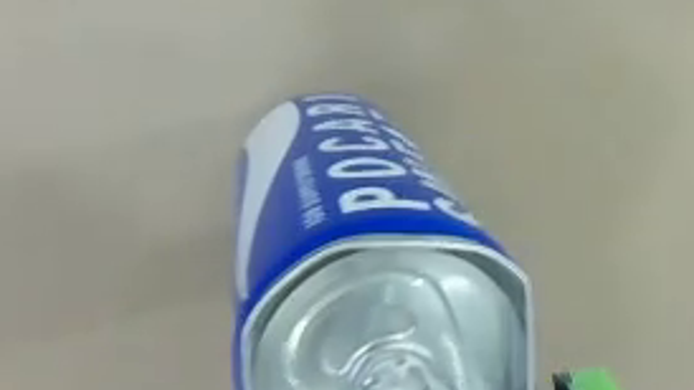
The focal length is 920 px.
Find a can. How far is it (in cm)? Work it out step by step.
Location: (381, 335)
Edge pixels: (236, 303), (530, 303)
Size in the image = 530 - 236 = 294 px
Physical size ≈ 4.9 cm
Depth = focal length * physical size / size in the image = 920 * 4.9 / 294 = 15.3 cm
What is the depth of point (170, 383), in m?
0.270
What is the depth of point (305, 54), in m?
0.250
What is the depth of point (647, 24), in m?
0.256
